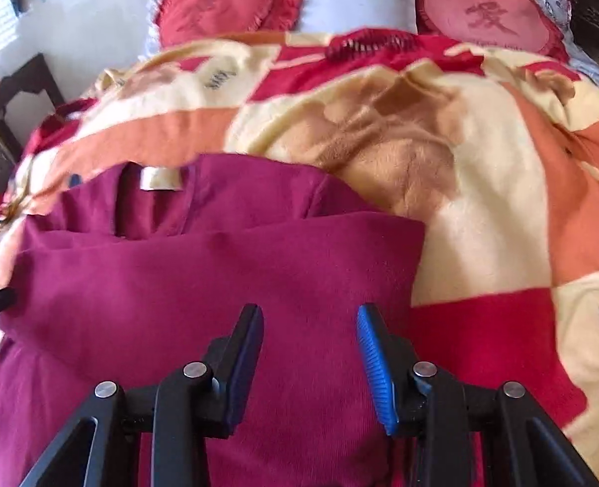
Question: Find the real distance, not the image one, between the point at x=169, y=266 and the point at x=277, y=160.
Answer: 9.8 cm

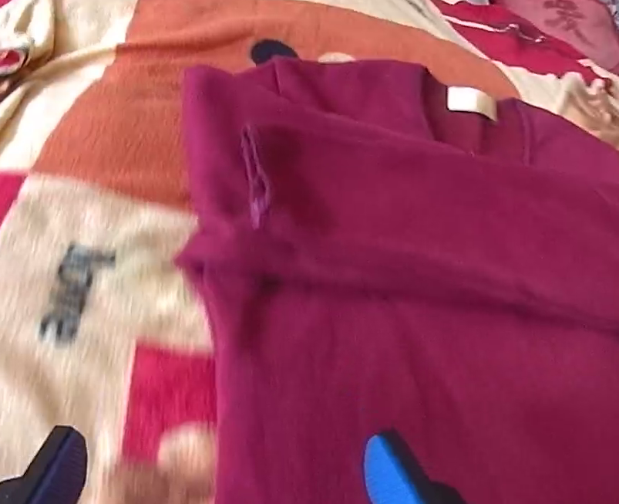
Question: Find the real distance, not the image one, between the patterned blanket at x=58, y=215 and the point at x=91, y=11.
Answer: 21.4 cm

